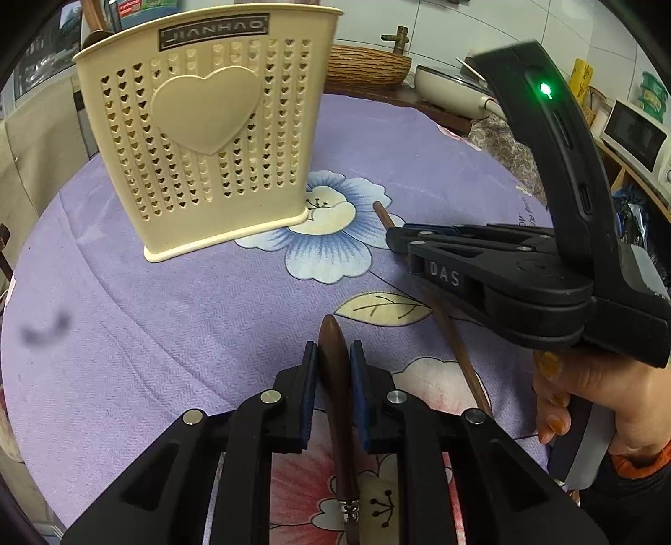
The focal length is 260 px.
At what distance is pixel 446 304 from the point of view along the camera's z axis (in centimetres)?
16.3

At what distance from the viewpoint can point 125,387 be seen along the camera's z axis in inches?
3.91

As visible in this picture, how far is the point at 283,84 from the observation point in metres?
0.104

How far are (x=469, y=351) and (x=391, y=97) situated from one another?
0.744m

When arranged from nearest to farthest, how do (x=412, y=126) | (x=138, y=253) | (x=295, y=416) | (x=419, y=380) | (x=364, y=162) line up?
(x=295, y=416), (x=419, y=380), (x=138, y=253), (x=364, y=162), (x=412, y=126)

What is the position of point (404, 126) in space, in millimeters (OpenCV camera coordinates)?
(122, -272, 377)

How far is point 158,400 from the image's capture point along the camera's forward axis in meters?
0.101

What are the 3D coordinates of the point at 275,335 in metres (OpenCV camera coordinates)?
(-0.032, 0.029, 0.136)

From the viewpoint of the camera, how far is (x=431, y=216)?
8.61 inches

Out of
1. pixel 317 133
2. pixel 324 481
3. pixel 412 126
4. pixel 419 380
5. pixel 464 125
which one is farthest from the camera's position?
pixel 464 125

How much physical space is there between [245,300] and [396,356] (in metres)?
0.094

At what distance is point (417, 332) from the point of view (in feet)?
0.486

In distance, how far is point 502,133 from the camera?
57.3 centimetres

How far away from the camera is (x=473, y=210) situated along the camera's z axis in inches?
9.29

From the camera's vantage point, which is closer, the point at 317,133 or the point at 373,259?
the point at 373,259

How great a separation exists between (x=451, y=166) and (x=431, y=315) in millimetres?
247

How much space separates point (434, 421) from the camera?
0.063 metres

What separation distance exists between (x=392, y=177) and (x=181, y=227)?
0.685ft

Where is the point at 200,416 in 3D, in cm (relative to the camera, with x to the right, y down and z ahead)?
(-4.2, 4.2, 6.4)

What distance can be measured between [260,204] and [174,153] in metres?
0.071

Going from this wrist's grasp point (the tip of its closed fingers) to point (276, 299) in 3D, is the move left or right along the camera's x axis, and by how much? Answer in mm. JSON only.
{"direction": "left", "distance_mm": 34}

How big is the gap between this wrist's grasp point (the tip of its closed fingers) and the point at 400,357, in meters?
0.038

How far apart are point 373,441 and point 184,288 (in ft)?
0.464

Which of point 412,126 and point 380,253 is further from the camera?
point 412,126

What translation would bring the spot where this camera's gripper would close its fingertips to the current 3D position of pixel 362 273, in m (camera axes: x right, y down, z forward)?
(0.019, -0.040, 0.040)

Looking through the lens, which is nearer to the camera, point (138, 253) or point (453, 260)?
point (453, 260)

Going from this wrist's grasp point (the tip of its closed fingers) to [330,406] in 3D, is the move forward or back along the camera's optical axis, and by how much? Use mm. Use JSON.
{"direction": "back", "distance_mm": 24}
